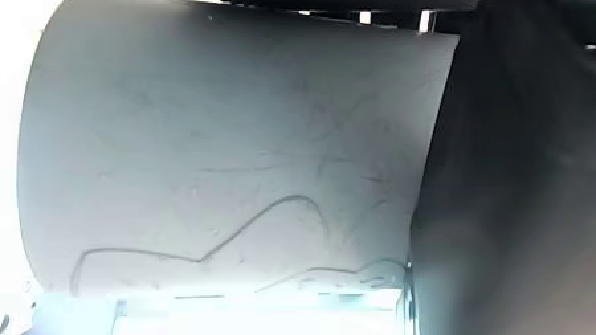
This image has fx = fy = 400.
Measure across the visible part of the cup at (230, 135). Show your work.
Real size ~ 6.1 cm
Endpoints: (209, 296), (248, 10)
Apparent size = sqrt((248 - 209)**2 + (296 - 10)**2) = 289 px
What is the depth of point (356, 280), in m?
0.085
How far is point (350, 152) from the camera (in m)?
0.080
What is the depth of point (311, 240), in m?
0.081
